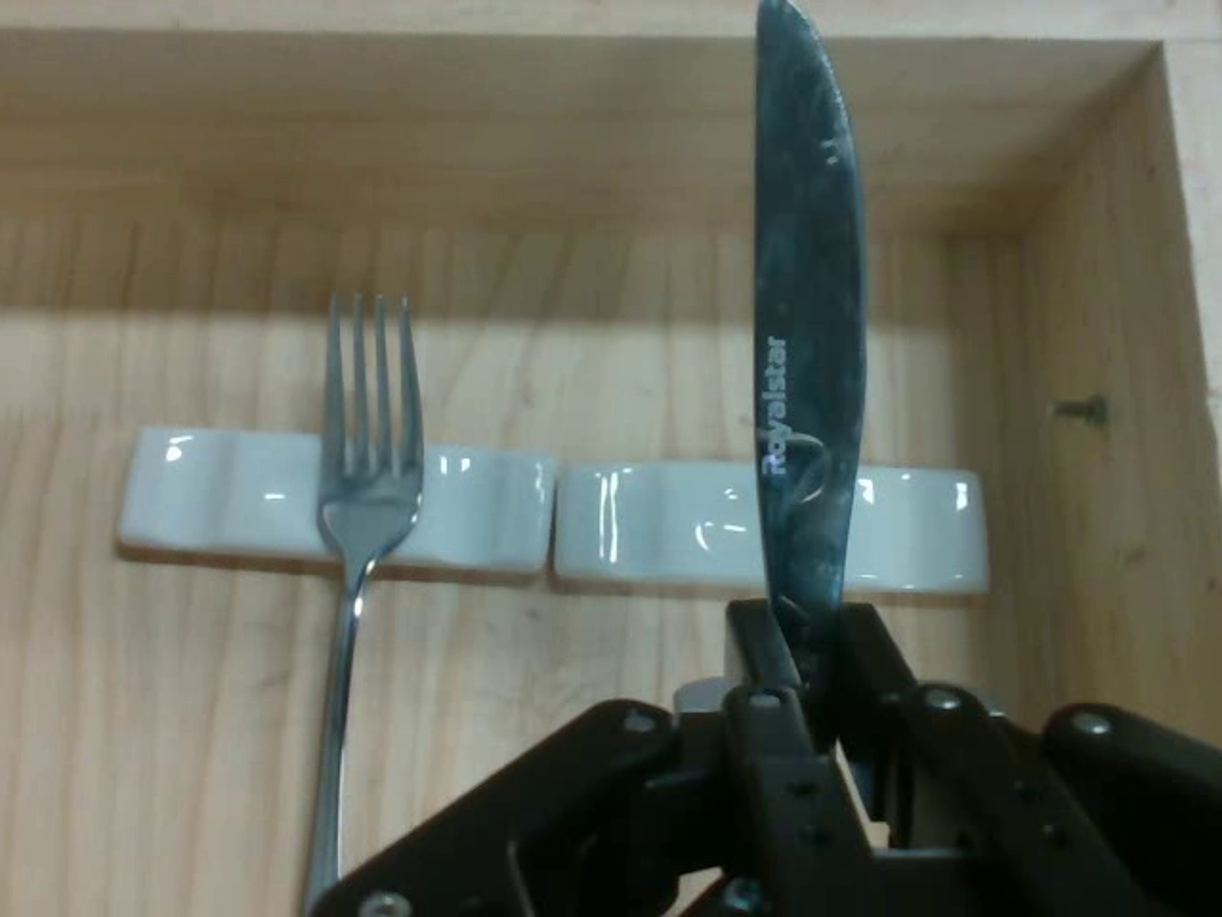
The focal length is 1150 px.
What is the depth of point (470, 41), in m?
0.25
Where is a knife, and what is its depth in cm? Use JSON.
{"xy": [808, 186], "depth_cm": 17.5}
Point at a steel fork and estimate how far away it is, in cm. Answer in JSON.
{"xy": [371, 478], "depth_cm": 29.3}
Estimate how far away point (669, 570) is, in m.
0.29
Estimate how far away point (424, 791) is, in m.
0.28
